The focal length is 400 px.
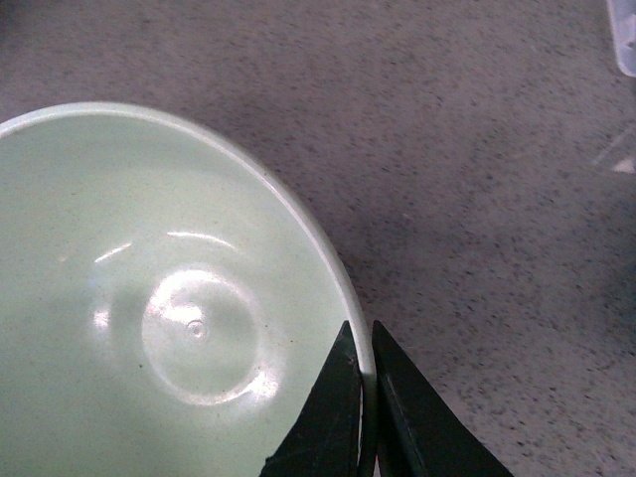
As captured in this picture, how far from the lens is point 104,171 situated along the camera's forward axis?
0.396 ft

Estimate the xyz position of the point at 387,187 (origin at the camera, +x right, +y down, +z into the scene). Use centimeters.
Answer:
(3.9, -3.2, 22.8)

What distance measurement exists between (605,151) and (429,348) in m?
0.142

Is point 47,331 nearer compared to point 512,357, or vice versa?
point 47,331

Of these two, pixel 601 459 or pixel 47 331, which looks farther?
pixel 601 459

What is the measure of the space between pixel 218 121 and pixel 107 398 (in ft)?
0.588

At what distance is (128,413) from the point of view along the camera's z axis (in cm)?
14.6

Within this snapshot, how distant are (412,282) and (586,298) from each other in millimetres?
85

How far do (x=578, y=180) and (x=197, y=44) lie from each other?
0.260m

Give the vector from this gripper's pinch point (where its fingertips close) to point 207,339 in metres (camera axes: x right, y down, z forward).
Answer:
(-0.049, 0.013, 0.045)

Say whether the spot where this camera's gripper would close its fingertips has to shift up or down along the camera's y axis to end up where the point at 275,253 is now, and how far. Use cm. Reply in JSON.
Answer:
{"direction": "up", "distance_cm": 1.9}

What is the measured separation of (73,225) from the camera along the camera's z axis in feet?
0.444

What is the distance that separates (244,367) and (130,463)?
53 mm

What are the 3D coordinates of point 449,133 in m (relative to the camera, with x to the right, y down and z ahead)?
(0.076, -0.064, 0.229)

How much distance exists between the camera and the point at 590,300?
0.638 ft

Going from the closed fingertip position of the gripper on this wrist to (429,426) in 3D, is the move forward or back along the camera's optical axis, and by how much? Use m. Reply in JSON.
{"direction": "back", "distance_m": 0.034}

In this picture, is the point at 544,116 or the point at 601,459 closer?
the point at 601,459

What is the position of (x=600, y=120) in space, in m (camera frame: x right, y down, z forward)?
(0.155, -0.067, 0.215)

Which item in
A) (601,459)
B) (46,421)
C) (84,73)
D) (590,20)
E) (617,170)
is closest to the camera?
(46,421)

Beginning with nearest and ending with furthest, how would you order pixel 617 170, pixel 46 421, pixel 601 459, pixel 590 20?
pixel 46 421 → pixel 601 459 → pixel 617 170 → pixel 590 20

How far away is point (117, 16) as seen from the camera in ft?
0.987

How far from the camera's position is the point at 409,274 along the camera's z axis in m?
0.213

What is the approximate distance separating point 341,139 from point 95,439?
0.191 meters

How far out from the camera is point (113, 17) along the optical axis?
30.1cm

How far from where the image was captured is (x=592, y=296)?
195mm

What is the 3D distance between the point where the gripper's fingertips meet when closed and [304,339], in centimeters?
3.4

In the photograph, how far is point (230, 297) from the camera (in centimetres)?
14.4
